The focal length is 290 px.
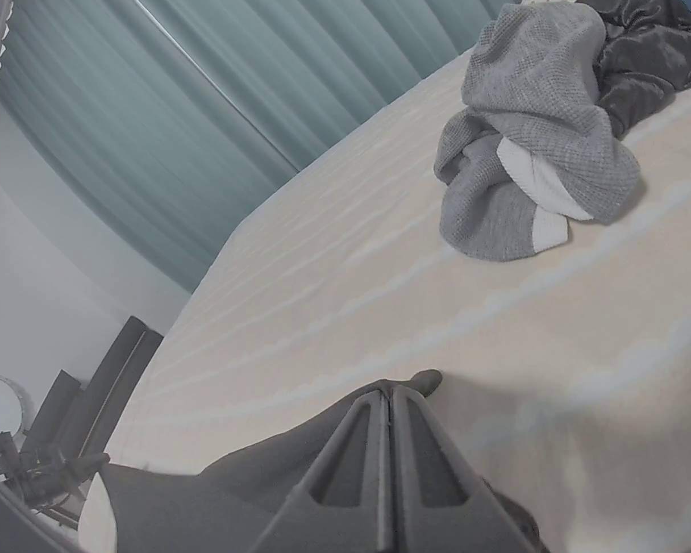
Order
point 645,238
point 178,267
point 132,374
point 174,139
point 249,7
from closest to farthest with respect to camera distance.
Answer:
point 645,238 → point 249,7 → point 174,139 → point 132,374 → point 178,267

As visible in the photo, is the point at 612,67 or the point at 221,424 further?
the point at 221,424

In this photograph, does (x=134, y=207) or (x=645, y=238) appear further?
(x=134, y=207)

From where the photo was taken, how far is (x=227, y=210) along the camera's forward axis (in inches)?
70.78

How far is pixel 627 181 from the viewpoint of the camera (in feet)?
0.394

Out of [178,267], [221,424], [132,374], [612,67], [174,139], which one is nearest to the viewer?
[612,67]

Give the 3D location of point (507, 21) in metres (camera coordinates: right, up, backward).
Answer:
(0.132, 0.213, -0.167)

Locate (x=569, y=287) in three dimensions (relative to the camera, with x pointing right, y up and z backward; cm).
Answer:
(13.5, -1.0, -14.9)

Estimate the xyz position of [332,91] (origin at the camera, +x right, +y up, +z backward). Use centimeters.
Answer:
(-7.7, 85.3, -120.7)

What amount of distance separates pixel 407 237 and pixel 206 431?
361 mm

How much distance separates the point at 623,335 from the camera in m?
0.111

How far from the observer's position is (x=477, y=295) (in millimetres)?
199

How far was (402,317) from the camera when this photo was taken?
9.50 inches

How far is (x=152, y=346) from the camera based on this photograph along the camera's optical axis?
6.681 ft

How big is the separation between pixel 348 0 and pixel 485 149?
1249 millimetres

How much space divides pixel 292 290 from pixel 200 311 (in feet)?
1.668

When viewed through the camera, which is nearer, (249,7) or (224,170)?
(249,7)

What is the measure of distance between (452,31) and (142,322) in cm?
270.6

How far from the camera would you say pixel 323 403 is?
245mm

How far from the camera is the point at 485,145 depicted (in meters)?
0.237

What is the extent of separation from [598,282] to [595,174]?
2.55 inches

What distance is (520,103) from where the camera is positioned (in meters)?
0.162

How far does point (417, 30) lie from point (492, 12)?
1.128 feet
